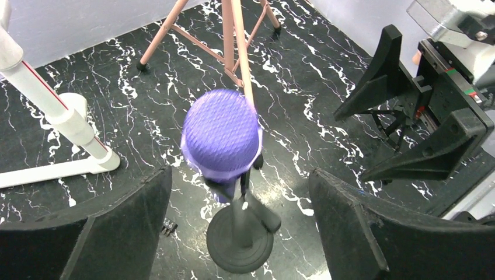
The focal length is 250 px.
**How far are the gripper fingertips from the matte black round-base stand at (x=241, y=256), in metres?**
Approximately 0.302 metres

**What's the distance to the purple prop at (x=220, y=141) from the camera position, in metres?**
Approximately 0.132 metres

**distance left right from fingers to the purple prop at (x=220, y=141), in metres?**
0.009 metres to the left

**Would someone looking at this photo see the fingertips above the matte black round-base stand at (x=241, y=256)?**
Yes

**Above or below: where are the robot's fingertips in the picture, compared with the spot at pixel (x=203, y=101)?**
Below

